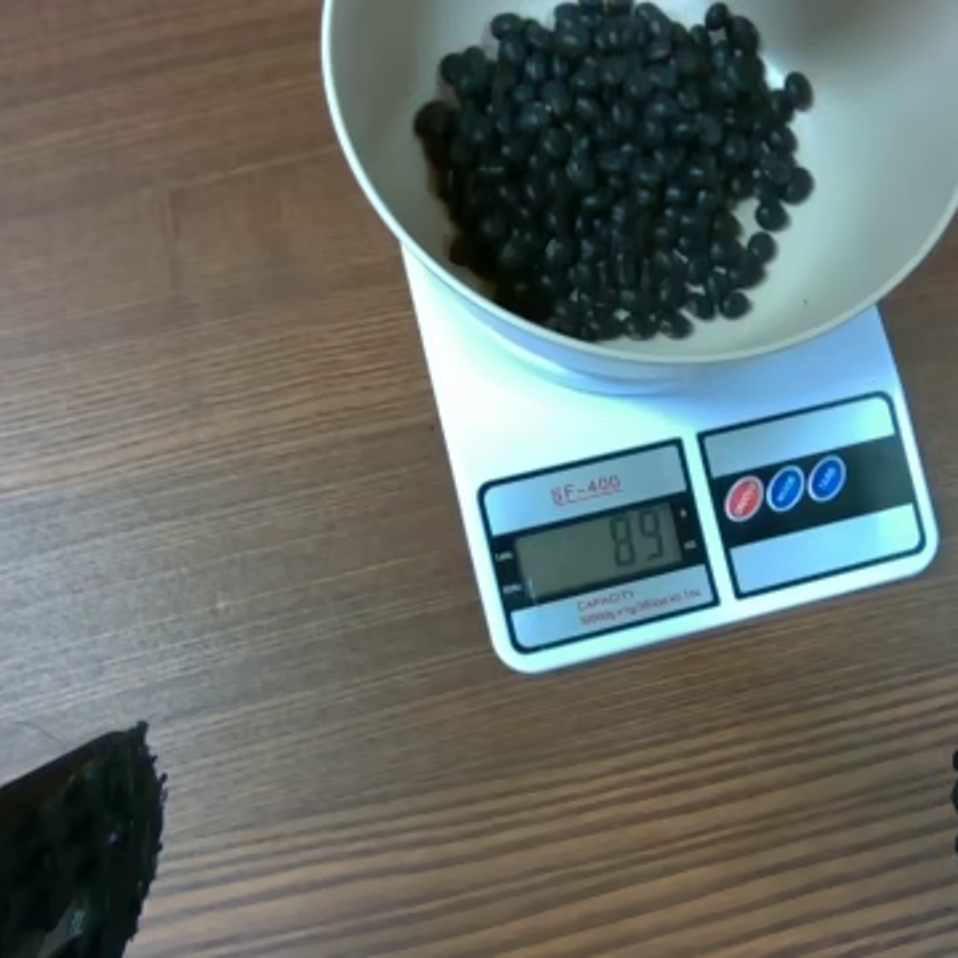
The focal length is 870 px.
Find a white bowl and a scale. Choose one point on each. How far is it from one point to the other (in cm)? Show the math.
White bowl: at (887, 54), depth ≈ 25.2 cm
Scale: at (711, 504), depth ≈ 28.1 cm
Offset across the image ≈ 14.1 cm
Depth offset = 28.1 - 25.2 = 2.9 cm
Straight-line distance = √(offset across the image² + depth offset²) = √(14.1² + 2.9²) = 14.4 cm
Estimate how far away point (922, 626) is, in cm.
29.9
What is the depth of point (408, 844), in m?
0.28
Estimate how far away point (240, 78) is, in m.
0.32
